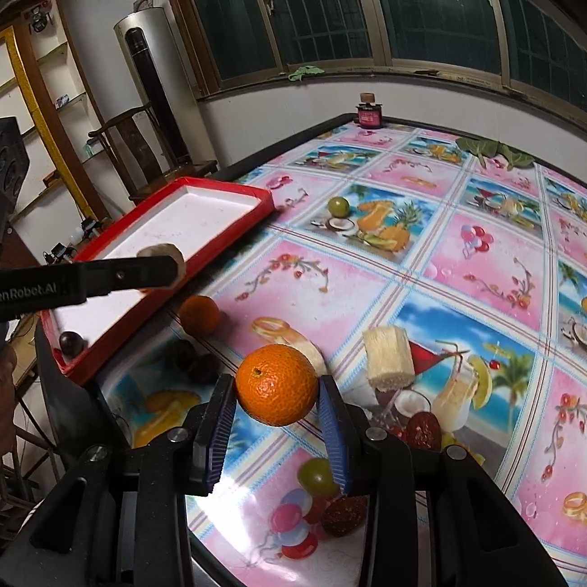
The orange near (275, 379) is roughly 0.034 m across.
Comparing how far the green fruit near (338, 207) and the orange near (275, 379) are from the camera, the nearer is the orange.
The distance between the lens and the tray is 0.363 m.
